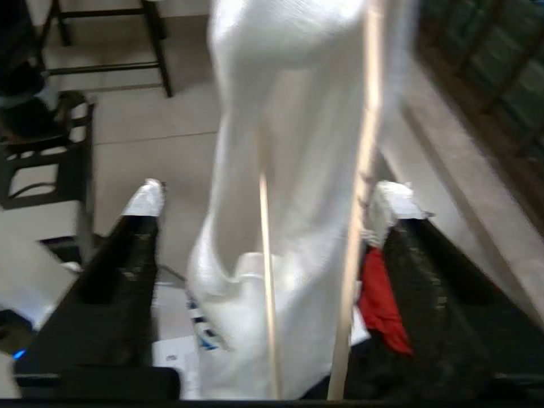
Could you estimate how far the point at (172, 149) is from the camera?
108.8cm
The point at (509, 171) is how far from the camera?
79.1cm
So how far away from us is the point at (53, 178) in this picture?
46.8cm
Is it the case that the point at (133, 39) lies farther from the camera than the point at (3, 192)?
yes
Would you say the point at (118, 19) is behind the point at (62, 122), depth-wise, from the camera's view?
yes
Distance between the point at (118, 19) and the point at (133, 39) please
16.0cm
